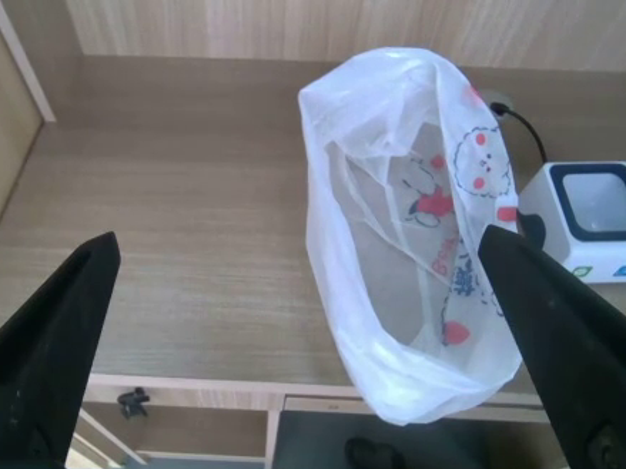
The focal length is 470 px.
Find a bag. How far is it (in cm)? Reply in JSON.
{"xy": [411, 177], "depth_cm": 52.0}
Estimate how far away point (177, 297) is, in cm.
44.4
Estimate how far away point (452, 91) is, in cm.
44.2
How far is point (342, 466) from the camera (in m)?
1.01
